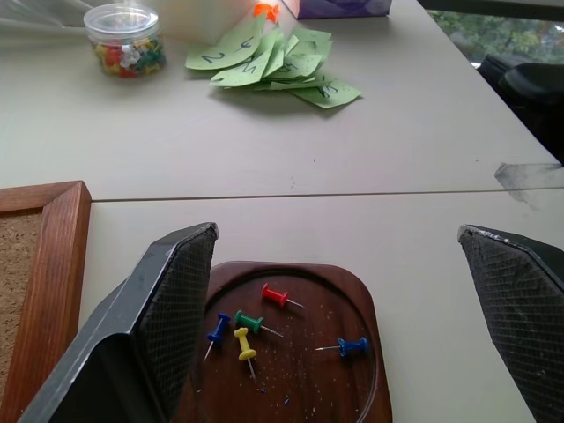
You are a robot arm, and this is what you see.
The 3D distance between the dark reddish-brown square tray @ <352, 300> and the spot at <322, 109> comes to 19.2cm.
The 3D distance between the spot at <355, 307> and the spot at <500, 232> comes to 10.8cm.
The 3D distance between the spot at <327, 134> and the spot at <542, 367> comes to 24.3cm.
